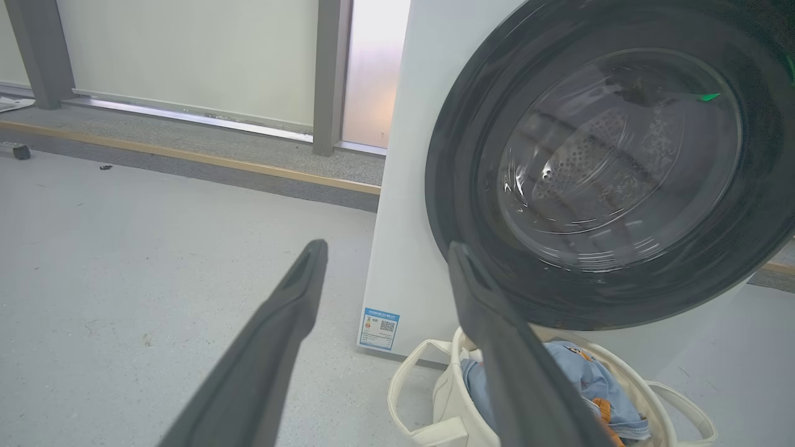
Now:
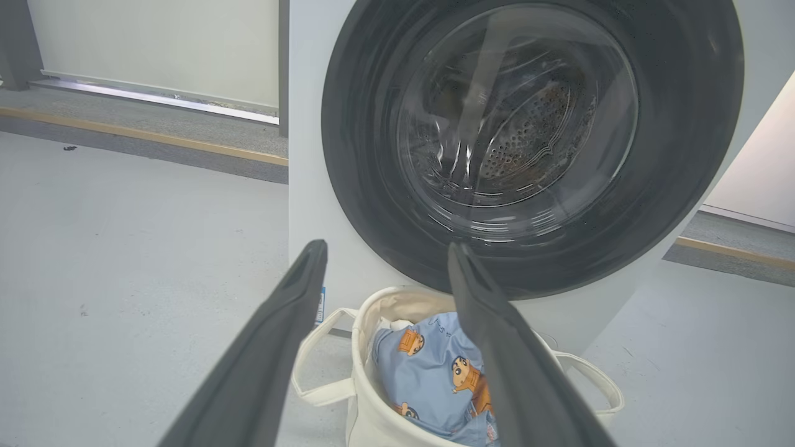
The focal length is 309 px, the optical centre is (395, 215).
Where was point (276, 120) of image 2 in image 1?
[309, 138]
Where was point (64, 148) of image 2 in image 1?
[100, 167]
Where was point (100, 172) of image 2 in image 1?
[140, 192]
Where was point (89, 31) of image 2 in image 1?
[124, 50]
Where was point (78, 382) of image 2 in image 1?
[155, 418]
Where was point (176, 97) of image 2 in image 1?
[209, 115]
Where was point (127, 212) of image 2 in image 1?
[173, 234]
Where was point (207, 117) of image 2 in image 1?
[241, 135]
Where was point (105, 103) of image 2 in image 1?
[139, 122]
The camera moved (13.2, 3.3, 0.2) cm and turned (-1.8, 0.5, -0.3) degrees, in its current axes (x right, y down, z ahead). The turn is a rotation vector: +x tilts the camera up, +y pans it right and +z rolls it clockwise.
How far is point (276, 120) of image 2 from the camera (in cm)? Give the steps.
Match in image 1: (309, 138)
Lens distortion: small
Without the rotation = (309, 138) rotated by (1.8, -0.5, 0.3) degrees = (306, 127)
Shift in x = 306 - 276 = 30 px
Pixels from centre = 306 - 395 = -89 px
Depth = (focal length · move right - pixels from centre · move ahead) / shift = (309 · 13.2 - (-89) · 0.2) / 30 = (4078.8 - (-17.8)) / 30 = 4096.6 / 30 = 136.6 cm
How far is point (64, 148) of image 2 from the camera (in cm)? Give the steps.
Match in image 1: (100, 167)
Lens distortion: too large to triangulate
Estimated depth ≈ 112.3 cm
